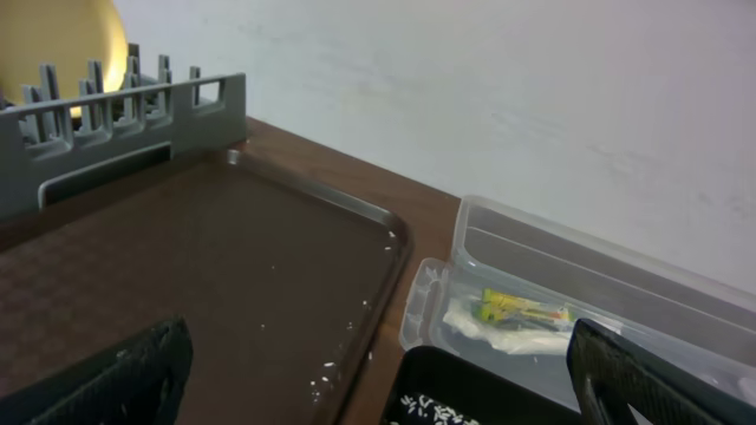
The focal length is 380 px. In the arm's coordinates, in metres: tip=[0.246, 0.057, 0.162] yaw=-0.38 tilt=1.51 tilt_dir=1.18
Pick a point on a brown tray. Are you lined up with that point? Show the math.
Brown tray: at (227, 243)
Where the gripper would land if lowered vertically: below the picture
Gap right in the picture: about -0.114 m
Gap up in the picture: about 0.244 m
Picture right, in the arm's axes = (cos(yaw), sin(yaw)) = (cos(-0.38), sin(-0.38)) = (0.929, -0.371)
Picture up, in the arm's axes = (-sin(yaw), cos(yaw)) = (0.371, 0.929)
Move = gap right * picture right + gap up * picture up = -0.114 * (0.929, -0.371) + 0.244 * (0.371, 0.929) = (-0.015, 0.269) m
Goal = tip + move = (0.246, 0.057) + (-0.015, 0.269) = (0.231, 0.326) m
Length of the move = sqrt((-0.015)^2 + 0.269^2) = 0.269 m
Lined up (within 0.02 m)? 0.269 >= 0.02, so no
